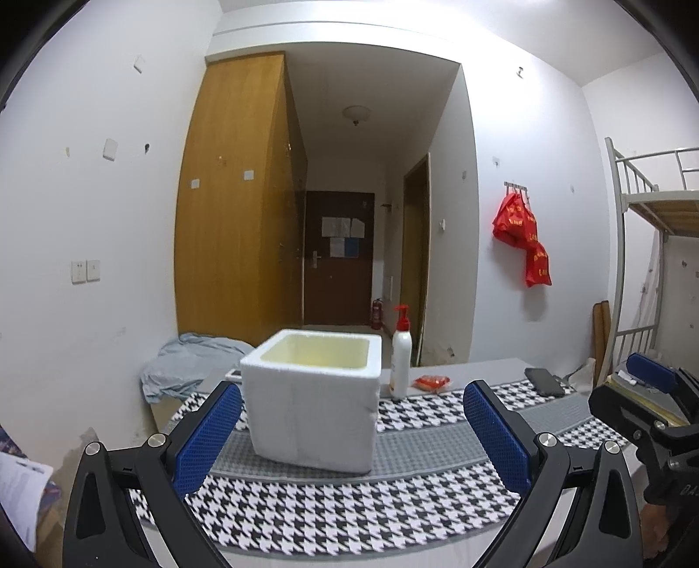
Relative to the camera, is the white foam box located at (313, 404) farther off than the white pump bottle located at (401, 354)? nope
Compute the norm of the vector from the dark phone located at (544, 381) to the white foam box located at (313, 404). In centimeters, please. ~60.5 centimeters
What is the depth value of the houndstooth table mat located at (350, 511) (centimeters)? ~25.7 centimeters
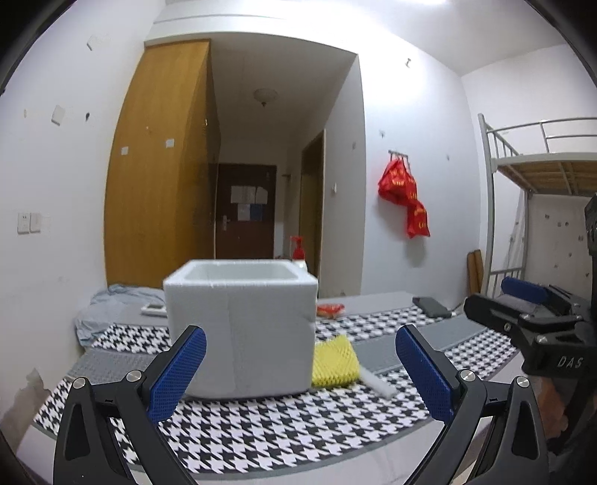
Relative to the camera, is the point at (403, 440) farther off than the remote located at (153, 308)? nope
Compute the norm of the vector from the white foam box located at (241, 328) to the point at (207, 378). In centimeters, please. ~8.5 centimeters
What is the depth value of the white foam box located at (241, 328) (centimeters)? ~24.3 centimeters
